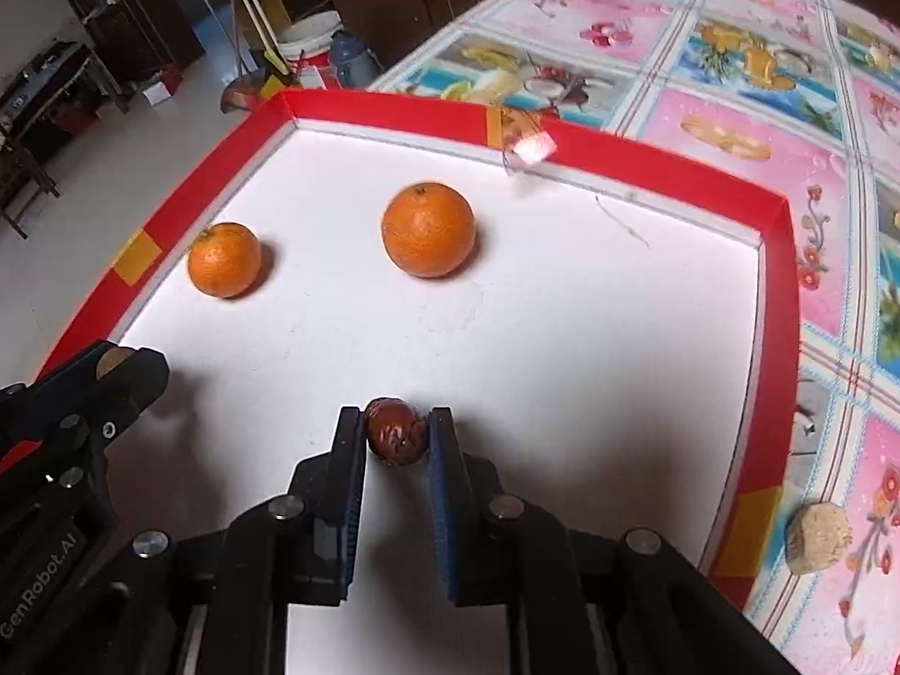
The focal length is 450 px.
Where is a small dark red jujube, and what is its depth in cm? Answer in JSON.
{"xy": [397, 432], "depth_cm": 11.4}
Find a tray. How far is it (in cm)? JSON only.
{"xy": [775, 248], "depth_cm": 12.4}
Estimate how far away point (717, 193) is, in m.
0.141
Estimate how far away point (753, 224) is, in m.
0.137
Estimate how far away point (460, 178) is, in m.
0.196
